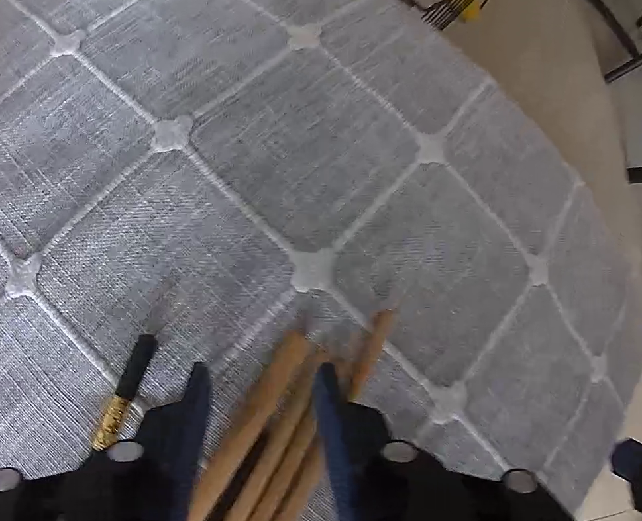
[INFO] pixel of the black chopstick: (127, 393)
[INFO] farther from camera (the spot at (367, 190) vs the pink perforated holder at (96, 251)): Not found
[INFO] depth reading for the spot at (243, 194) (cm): 13.7
